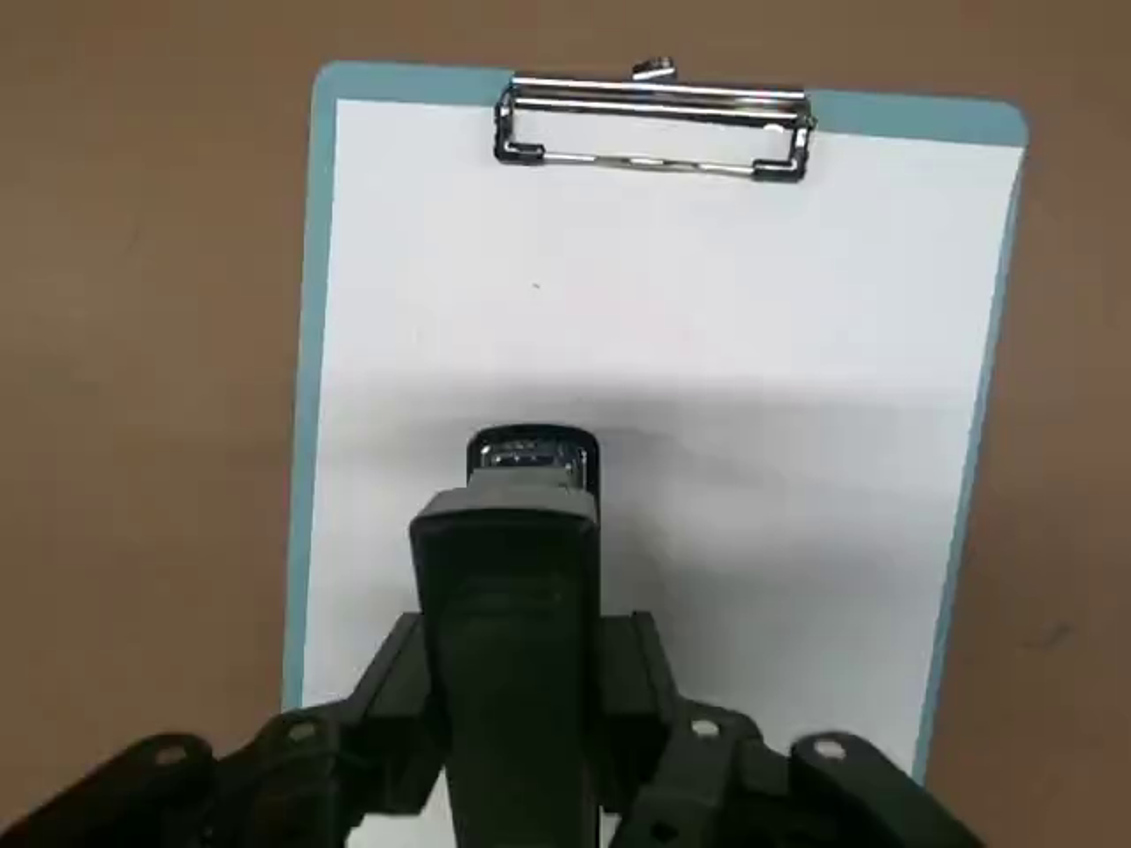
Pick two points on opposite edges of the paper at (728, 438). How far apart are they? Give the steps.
Actual size ≈ 21.0 cm
Edges: (320, 406), (964, 458)
Apparent size = sqrt((964 - 320)^2 + (458 - 406)^2) = 646 px
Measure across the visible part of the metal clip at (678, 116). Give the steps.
Actual size ≈ 9.6 cm
Edges: (497, 104), (814, 126)
Apparent size = sqrt((814 - 497)^2 + (126 - 104)^2) = 318 px
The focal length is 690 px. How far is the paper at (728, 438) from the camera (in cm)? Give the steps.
Depth = focal length * actual size / apparent size = 690 * 21.0 / 646 = 22.4 cm
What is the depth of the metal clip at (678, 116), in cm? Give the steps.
Depth = focal length * actual size / apparent size = 690 * 9.6 / 318 = 20.8 cm
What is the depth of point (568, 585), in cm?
11.0
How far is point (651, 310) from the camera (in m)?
0.217
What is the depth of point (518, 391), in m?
0.224
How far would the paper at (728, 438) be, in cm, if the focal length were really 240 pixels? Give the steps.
Depth = focal length * actual size / apparent size = 240 * 21.0 / 646 = 7.8 cm
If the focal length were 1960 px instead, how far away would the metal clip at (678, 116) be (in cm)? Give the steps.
Depth = focal length * actual size / apparent size = 1960 * 9.6 / 318 = 59.2 cm
